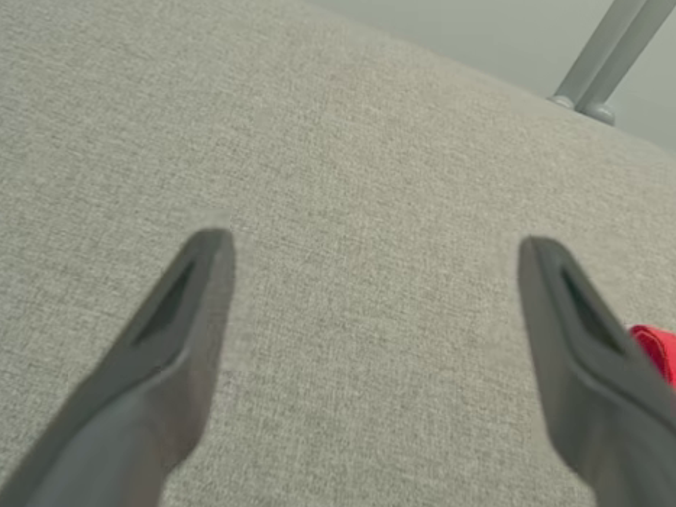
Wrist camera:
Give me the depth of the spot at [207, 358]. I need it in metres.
From the lens, the spot at [207, 358] is about 0.089 m away.

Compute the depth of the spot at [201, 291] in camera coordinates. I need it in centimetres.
The depth of the spot at [201, 291] is 9.1 cm.

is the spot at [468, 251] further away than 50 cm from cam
no

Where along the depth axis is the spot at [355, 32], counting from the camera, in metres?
The spot at [355, 32] sits 0.428 m from the camera.

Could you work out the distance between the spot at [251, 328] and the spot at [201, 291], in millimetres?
A straight line from the spot at [251, 328] to the spot at [201, 291] would be 152 mm long.

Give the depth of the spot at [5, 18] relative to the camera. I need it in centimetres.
The estimated depth of the spot at [5, 18] from the camera is 30.7 cm.

